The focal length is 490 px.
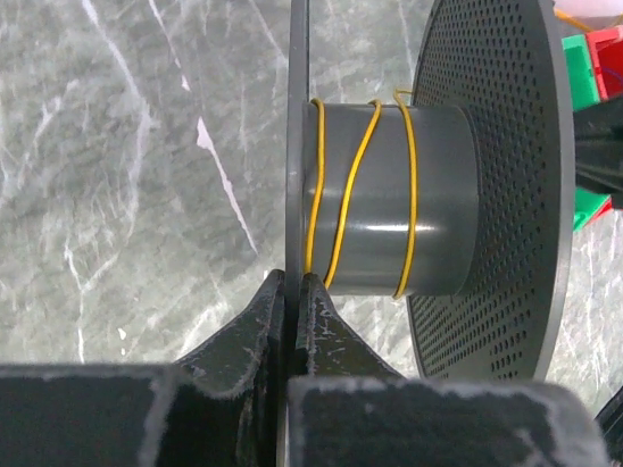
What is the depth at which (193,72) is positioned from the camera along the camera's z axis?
330 millimetres

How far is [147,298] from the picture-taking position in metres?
0.31

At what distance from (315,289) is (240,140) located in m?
0.24

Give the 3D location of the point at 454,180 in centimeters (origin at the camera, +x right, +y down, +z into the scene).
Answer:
(5.0, -1.9, 17.0)

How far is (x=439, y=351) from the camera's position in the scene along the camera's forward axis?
193 mm

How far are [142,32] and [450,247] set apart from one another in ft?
0.82

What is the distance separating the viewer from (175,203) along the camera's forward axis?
0.32 m

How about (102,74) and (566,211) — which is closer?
(566,211)

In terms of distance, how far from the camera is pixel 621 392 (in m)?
0.56

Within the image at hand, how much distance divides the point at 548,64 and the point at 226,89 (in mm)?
250

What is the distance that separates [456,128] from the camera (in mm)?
176

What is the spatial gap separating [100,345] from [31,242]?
0.07 m

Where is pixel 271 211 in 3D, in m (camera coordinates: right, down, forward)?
(-0.029, -0.016, 0.354)

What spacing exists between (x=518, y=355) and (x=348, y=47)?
318mm

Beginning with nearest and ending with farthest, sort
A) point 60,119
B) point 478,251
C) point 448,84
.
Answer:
point 478,251 → point 448,84 → point 60,119

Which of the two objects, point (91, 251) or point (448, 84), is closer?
point (448, 84)

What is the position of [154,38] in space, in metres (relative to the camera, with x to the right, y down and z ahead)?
(-0.102, -0.127, 0.317)

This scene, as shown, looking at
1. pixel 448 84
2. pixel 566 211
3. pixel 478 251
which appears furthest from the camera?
pixel 448 84

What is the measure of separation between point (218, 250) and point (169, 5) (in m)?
0.17

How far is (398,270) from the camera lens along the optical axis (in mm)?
182

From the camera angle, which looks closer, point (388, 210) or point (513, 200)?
point (513, 200)

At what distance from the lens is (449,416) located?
3.2cm

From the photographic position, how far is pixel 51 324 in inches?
11.12
